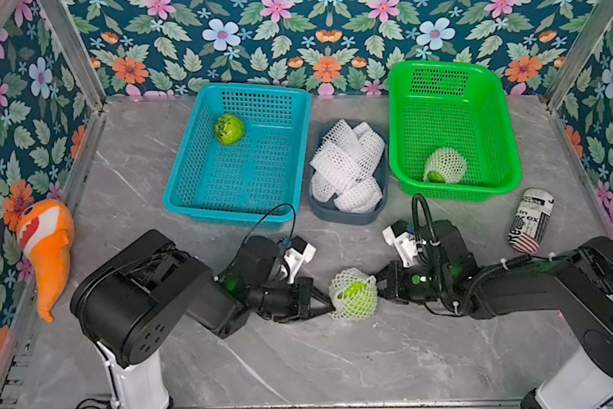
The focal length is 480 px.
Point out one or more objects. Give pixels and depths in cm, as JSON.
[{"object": "white foam net sleeve", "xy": [453, 166], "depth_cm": 99.9}, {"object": "grey foam net tray", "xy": [380, 174], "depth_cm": 104.1}, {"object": "teal plastic basket", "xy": [261, 177], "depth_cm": 106.6}, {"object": "white foam net back", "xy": [345, 163], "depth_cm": 102.8}, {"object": "patterned black white can", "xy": [533, 206], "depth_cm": 99.0}, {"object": "green plastic basket", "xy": [452, 136], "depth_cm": 113.7}]
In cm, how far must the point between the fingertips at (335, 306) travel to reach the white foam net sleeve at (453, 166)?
37.7
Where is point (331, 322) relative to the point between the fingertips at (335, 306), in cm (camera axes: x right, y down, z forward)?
-0.9, 2.8, -0.5
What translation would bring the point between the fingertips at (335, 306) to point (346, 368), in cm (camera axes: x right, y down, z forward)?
1.5, 8.8, -5.4
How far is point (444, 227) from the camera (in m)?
0.779
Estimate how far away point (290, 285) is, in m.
0.835
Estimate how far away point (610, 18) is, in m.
1.049
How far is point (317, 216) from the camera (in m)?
1.002
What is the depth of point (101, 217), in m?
1.016
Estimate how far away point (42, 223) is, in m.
0.905
